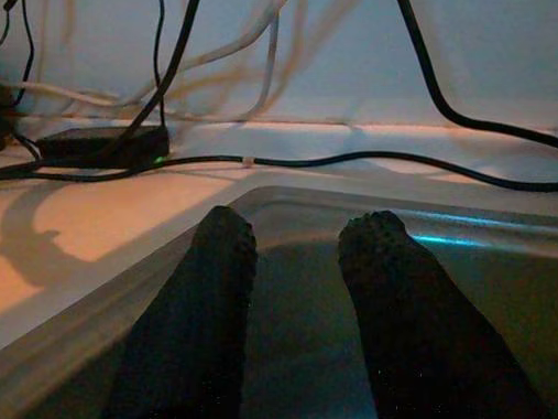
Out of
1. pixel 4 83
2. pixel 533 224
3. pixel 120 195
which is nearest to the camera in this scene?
pixel 533 224

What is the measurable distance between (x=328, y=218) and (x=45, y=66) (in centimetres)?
44.1

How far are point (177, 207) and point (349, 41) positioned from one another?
7.28 inches

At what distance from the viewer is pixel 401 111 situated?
35.0 centimetres

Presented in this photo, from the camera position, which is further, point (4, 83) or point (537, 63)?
point (4, 83)

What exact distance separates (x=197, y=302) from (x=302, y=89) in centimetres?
33.7

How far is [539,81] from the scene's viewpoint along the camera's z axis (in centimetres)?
29.3

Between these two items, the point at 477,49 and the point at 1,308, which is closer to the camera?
the point at 1,308

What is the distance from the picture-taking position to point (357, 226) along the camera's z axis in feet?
0.335

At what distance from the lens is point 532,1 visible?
0.904 feet

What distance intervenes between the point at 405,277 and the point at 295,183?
262 mm

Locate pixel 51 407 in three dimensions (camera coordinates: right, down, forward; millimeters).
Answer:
(-92, 80, 181)

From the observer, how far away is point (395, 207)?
0.285 m

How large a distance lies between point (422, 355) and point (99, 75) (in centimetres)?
51.1

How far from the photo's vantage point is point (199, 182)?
1.201ft

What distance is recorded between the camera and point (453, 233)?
0.863 ft

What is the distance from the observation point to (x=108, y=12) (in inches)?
17.60

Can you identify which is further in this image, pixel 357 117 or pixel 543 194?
pixel 357 117

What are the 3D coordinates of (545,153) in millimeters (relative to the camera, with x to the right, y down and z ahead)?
(179, -38, 299)

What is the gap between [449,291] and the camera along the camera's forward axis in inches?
2.93

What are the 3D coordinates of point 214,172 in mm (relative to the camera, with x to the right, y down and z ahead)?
(-57, -32, 384)

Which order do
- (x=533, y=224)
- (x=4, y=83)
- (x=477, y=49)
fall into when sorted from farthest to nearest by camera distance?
(x=4, y=83) → (x=477, y=49) → (x=533, y=224)

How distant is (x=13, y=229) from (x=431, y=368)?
32.4 centimetres
